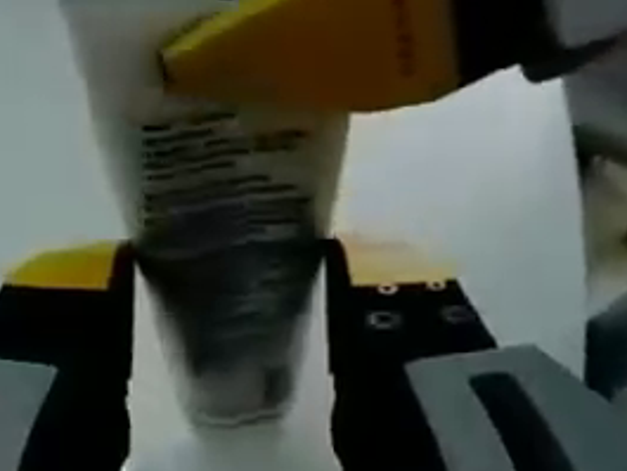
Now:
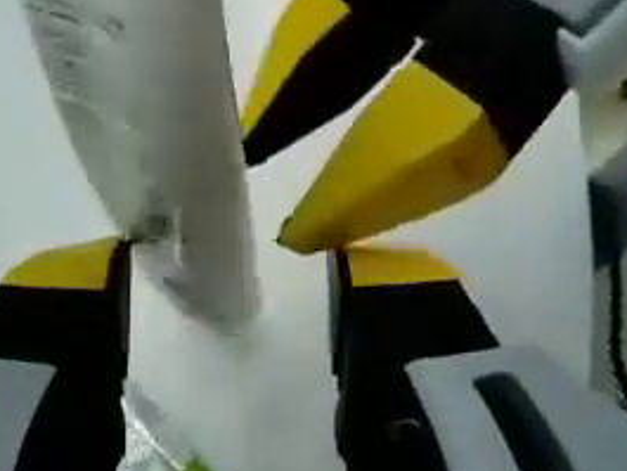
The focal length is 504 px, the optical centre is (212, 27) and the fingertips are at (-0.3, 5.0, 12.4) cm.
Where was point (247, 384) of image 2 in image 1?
out of view
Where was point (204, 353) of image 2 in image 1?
[212, 445]
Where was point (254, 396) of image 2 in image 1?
out of view
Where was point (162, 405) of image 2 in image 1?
out of view
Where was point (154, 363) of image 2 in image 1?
[164, 448]
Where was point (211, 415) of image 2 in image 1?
out of view
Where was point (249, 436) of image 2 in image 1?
out of view
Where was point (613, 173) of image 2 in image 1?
[613, 313]
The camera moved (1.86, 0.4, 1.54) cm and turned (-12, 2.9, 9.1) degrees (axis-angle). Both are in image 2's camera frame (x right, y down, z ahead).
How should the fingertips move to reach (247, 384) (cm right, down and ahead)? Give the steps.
Same point in image 1: out of view, so can't triangulate
Estimated depth ≈ 15.0 cm
Right of the camera ≈ 1.3 cm
Down from the camera ≈ 13.1 cm
From the fingertips = (right, down, depth) - fingertips = (1.3, 13.1, 15.0) - (-0.3, 5.0, 12.4) = (1.6, 8.1, 2.6) cm
Between the fingers? no
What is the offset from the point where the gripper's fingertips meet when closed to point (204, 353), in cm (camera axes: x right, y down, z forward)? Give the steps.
Same point in image 1: (212, 445)
Lens distortion: too large to triangulate
Estimated depth ≈ 16.3 cm
Right of the camera ≈ -0.3 cm
Down from the camera ≈ 12.5 cm
From the fingertips = (right, down, depth) - fingertips = (-0.3, 12.5, 16.3) - (-0.3, 5.0, 12.4) = (0.0, 7.5, 3.9) cm
Between the fingers? no
